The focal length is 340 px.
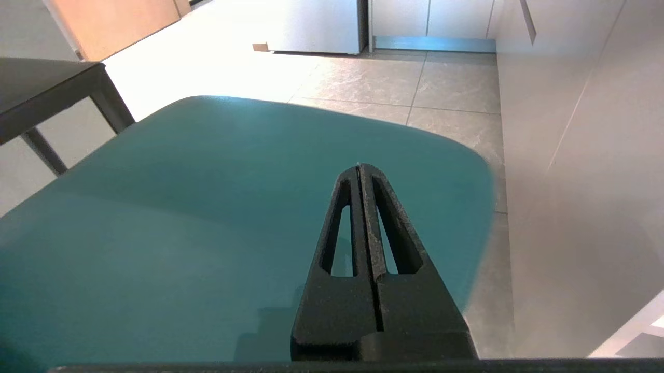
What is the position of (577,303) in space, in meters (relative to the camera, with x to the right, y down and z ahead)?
(0.314, 0.149, 0.422)

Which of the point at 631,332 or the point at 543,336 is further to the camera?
the point at 543,336

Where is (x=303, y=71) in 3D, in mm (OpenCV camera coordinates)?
(-176, -679, 1931)

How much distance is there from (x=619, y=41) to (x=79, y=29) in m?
2.874

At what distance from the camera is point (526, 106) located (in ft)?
2.885

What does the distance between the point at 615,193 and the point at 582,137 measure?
0.491 ft

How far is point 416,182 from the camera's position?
0.858 feet

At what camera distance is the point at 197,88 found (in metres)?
1.887

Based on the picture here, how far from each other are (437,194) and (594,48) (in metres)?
0.448

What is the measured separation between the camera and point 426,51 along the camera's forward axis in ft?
6.495

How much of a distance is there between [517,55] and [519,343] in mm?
948

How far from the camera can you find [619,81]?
400mm

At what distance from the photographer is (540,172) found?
0.674 m

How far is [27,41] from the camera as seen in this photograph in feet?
3.388

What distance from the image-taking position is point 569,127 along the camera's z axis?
0.547 m

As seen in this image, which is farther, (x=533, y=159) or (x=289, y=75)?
(x=289, y=75)

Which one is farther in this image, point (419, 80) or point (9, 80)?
point (419, 80)

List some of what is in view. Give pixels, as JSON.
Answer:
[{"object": "teal seat", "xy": [207, 207]}]
